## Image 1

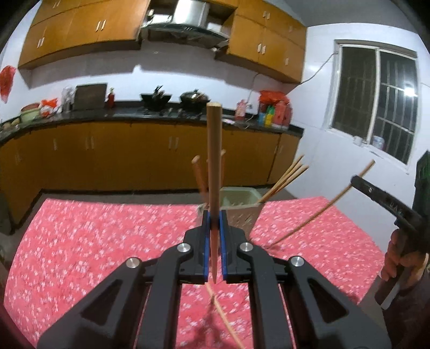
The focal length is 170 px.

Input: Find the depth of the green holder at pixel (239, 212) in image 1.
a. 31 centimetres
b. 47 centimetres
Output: a.
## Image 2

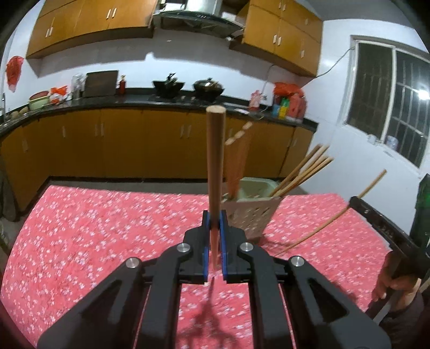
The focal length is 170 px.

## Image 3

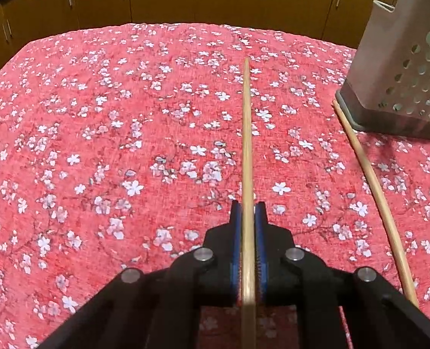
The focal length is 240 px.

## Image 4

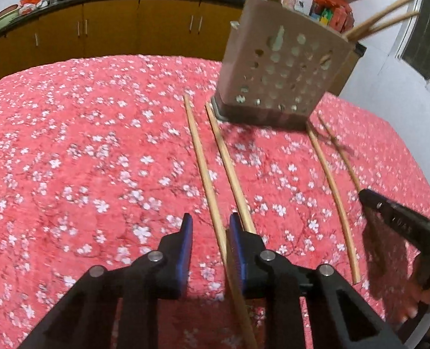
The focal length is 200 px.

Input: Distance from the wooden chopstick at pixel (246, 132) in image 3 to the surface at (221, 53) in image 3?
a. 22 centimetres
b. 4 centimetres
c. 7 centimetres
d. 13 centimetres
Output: d.
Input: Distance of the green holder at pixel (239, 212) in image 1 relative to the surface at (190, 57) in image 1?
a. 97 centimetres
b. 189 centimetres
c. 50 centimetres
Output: b.
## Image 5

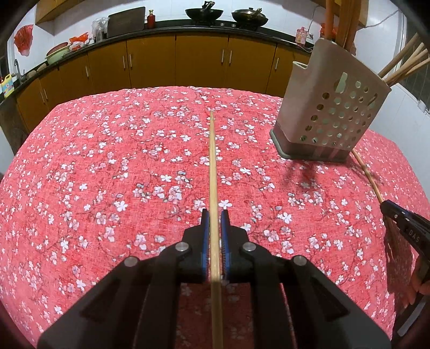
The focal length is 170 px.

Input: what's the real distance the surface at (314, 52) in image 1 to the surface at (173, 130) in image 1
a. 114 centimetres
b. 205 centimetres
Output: b.
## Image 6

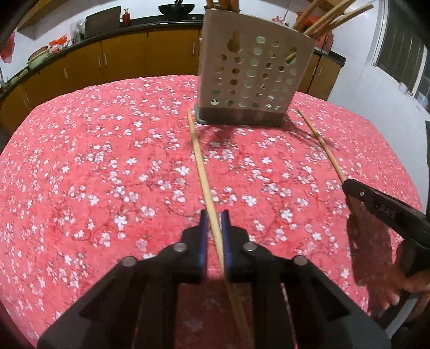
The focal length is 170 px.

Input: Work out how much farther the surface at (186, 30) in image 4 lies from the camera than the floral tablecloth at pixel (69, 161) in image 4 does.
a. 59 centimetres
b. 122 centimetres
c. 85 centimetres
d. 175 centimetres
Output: c.
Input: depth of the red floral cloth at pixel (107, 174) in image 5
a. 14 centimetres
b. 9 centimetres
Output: a.
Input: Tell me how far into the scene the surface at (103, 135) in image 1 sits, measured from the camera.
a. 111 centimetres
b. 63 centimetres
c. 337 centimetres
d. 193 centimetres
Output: a.
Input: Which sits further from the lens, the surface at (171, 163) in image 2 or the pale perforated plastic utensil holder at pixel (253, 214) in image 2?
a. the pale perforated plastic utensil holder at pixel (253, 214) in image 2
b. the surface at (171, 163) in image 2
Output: b.
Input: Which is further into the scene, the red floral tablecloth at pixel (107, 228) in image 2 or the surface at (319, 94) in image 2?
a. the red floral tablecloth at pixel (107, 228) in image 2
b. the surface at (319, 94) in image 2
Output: b.
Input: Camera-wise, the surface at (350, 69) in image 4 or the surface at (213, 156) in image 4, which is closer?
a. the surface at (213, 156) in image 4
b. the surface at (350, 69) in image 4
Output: a.
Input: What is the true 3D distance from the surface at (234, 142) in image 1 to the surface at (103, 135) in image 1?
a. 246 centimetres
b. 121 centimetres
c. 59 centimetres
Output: b.
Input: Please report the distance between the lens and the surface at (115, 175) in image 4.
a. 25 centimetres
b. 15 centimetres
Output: b.
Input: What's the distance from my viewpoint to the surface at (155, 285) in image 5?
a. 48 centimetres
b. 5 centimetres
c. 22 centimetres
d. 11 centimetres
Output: b.
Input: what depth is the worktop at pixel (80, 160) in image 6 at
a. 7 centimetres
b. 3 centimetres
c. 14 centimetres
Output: c.
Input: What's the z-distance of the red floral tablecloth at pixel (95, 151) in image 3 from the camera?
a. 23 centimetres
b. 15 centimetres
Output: b.
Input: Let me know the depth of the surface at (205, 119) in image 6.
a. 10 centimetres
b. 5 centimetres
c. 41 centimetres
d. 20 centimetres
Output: d.
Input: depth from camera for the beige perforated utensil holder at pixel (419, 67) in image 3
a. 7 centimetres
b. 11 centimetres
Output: b.
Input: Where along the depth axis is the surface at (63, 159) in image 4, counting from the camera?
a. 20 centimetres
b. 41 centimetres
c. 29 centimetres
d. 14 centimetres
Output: d.
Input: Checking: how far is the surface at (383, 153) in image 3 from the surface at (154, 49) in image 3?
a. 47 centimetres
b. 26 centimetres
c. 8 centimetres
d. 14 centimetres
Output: b.
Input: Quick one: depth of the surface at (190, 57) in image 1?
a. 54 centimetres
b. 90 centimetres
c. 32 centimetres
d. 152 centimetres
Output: d.
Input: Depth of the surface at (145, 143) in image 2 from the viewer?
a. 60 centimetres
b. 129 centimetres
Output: b.
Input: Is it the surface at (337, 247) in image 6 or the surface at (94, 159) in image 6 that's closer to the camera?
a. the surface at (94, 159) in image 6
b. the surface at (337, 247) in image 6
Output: b.
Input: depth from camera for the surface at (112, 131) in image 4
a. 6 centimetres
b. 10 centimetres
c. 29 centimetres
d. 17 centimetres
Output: d.
